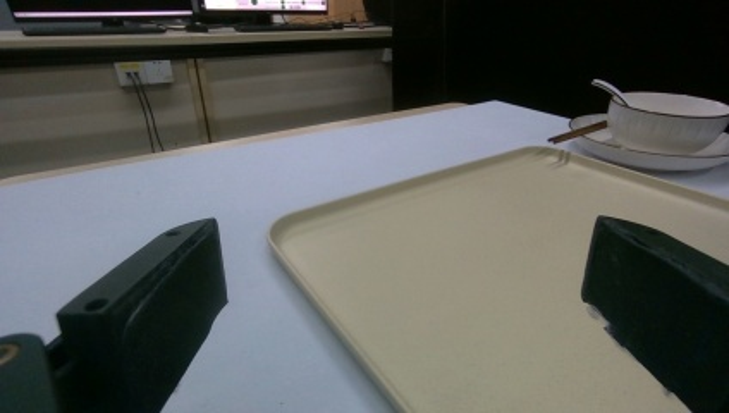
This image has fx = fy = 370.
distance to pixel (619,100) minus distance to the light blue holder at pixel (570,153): no light blue holder in this image
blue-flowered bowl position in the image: not in this picture
